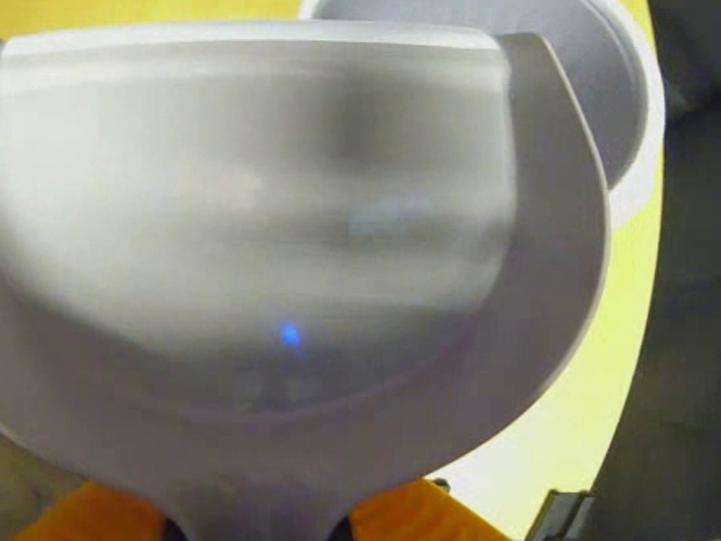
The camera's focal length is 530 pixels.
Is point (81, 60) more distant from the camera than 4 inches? yes
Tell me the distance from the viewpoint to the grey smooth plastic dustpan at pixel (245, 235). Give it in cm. 15.3
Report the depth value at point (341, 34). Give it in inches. 5.8
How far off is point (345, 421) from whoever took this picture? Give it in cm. 14.0
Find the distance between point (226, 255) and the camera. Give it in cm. 15.1
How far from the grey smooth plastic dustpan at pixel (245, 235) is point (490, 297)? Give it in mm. 78
